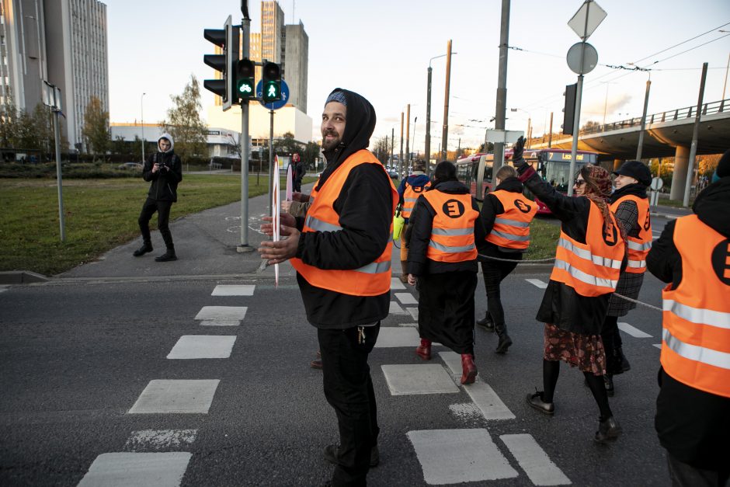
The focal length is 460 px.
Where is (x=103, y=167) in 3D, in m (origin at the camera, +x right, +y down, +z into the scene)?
(-21.02, -6.12, 37.00)

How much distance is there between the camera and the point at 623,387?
4.00 meters

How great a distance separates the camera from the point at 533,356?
182 inches

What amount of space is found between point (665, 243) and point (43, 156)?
63809mm

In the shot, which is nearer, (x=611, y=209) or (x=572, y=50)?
(x=611, y=209)

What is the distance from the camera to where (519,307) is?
633cm

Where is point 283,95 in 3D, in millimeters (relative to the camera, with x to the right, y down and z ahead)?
(-1533, -2761, 8609)

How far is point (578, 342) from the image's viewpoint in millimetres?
3242

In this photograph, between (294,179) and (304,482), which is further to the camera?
(294,179)

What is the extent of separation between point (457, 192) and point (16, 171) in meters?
36.8

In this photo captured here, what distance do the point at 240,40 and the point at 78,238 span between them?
5.33m

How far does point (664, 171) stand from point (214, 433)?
3277 inches

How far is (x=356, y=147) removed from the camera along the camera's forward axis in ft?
7.40

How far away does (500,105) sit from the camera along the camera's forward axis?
41.1 feet

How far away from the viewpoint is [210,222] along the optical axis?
12422 millimetres

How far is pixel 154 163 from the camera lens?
7.79m

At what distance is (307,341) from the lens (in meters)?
4.76

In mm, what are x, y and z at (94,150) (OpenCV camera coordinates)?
(-38278, -13180, 65062)

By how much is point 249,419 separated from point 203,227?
9.18 metres

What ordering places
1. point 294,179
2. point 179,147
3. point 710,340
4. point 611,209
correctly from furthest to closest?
1. point 179,147
2. point 294,179
3. point 611,209
4. point 710,340

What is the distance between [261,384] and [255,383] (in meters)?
0.06

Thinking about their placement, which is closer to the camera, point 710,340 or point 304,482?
point 710,340

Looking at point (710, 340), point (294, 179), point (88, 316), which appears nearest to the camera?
point (710, 340)
